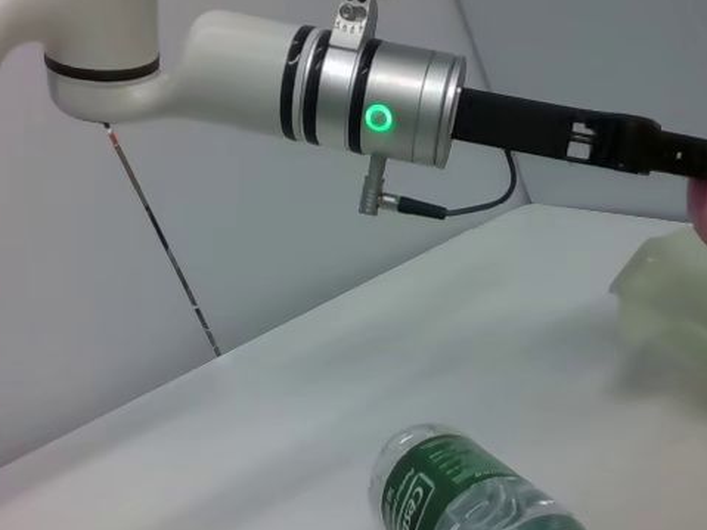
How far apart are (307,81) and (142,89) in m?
0.085

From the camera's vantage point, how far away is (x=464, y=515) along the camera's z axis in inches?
14.09

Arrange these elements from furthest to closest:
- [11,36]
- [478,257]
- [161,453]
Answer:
[478,257]
[161,453]
[11,36]

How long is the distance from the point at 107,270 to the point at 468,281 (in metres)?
0.338

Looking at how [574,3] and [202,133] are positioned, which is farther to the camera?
[202,133]

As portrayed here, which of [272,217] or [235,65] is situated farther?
[272,217]

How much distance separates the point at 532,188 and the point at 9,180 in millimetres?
504

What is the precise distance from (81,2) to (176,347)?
511 mm

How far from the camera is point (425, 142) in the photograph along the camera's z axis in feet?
1.400

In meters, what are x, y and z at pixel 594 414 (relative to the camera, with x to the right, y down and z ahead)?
(0.137, 0.085, 0.503)

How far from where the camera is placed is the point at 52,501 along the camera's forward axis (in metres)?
0.686

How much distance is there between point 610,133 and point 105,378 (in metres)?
0.601

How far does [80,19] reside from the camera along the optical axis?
42.3 centimetres

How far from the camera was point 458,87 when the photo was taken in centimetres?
42.2

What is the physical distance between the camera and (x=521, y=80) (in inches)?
33.42

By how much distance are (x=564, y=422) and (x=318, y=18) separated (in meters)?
0.504

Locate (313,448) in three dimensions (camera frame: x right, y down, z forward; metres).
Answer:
(-0.027, 0.123, 0.601)

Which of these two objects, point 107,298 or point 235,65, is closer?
point 235,65

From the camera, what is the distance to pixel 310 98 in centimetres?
42.4

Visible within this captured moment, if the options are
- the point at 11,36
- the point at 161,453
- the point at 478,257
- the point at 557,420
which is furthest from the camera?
the point at 478,257

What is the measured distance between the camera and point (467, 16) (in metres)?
0.885

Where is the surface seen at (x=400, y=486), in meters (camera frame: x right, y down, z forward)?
(0.021, 0.100, 0.401)

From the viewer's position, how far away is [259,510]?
1.809 ft
